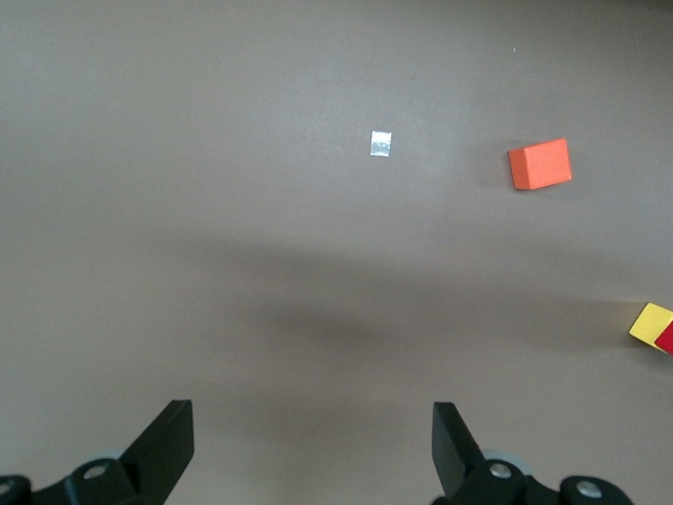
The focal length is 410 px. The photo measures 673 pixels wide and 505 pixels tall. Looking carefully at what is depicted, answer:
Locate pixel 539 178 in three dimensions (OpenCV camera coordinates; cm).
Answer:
(23.3, -9.2, 47.2)

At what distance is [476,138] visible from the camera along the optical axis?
51.0 cm

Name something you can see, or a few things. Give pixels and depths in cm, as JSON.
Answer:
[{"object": "yellow cube", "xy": [650, 321], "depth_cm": 53.0}]

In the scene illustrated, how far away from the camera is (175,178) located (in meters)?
0.523

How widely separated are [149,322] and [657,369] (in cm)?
70.9

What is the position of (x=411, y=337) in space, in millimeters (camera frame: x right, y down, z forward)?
(99, 110, 559)

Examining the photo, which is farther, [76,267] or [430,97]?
[76,267]

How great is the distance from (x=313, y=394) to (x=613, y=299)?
43.1 cm

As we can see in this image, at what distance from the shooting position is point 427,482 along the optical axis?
1.969ft

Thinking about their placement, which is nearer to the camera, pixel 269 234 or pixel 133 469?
pixel 133 469

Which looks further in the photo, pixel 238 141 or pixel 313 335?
pixel 313 335

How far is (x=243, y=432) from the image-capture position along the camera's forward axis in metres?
0.589

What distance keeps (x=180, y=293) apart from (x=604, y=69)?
61.0cm

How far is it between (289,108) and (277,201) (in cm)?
11.6

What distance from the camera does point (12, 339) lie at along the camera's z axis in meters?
0.566

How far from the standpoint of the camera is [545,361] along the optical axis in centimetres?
56.4

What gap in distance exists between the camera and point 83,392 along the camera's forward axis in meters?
0.580

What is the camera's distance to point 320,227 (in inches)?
20.99
